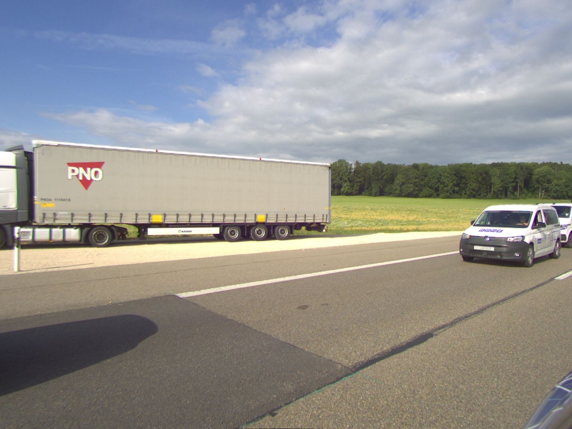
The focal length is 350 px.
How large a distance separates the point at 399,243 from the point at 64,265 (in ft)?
43.6

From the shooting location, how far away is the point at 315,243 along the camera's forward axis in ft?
54.8

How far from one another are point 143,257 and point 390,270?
760cm

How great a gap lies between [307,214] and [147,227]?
8034 mm

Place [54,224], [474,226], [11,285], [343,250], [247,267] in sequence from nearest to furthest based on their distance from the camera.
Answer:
[11,285] → [247,267] → [474,226] → [343,250] → [54,224]

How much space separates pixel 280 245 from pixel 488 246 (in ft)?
26.5

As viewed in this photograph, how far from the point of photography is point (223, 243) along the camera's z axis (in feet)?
53.2

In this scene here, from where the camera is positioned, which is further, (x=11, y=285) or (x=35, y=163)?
(x=35, y=163)

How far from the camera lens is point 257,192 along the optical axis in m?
17.7

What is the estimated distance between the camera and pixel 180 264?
9772mm

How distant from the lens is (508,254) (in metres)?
9.75

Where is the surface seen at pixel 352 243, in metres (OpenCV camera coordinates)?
(3.07, 1.30, 16.40)

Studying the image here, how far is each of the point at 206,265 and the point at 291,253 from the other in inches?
147

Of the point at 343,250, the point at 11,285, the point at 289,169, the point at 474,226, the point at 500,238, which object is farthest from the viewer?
the point at 289,169

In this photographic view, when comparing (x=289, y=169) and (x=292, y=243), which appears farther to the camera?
(x=289, y=169)

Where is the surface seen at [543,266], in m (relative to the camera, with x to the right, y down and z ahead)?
(7.10, 1.38, 9.89)

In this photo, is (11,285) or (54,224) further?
(54,224)

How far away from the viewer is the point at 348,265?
9.69 m

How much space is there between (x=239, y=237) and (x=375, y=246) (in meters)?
8.55

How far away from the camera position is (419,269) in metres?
9.16

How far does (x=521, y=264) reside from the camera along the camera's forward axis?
1030 cm

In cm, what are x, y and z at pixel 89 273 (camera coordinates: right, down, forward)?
(-459, 133, 824)

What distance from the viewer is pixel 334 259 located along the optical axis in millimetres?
10940
